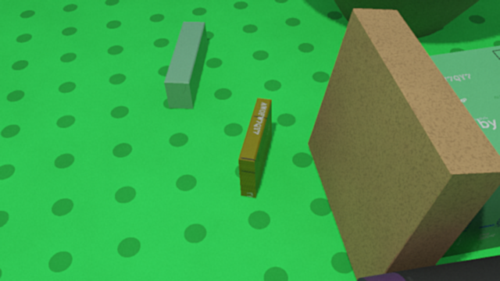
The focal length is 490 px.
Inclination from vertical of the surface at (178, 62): 90 deg
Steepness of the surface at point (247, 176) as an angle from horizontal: 90 deg
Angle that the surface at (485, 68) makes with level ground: 0 deg
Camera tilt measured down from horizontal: 47 deg
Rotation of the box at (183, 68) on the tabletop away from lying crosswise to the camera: 85 deg
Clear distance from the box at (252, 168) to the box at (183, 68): 5.4 cm
